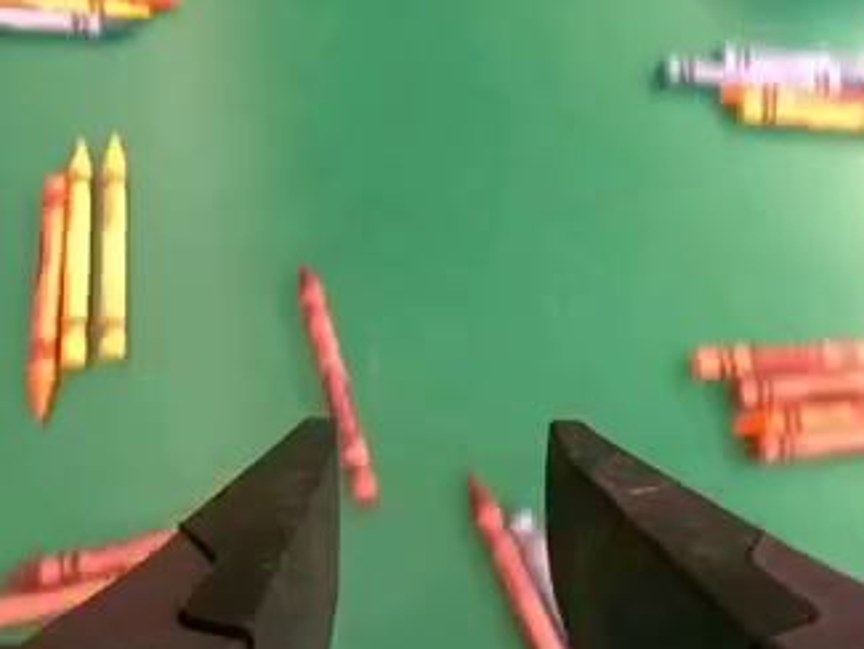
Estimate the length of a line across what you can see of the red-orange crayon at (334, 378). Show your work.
Actual size: about 8.8 cm
Endpoints: (304, 266), (367, 500)
Apparent size = sqrt((367 - 304)^2 + (500 - 266)^2) = 242 px
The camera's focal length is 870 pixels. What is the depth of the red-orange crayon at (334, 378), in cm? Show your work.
Distance = focal length * actual size / apparent size = 870 * 8.8 / 242 = 31.6 cm
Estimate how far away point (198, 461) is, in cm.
28.6
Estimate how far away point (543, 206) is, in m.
0.341
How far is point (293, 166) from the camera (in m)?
0.340
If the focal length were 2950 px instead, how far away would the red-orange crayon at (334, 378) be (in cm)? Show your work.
Distance = focal length * actual size / apparent size = 2950 * 8.8 / 242 = 107.3 cm
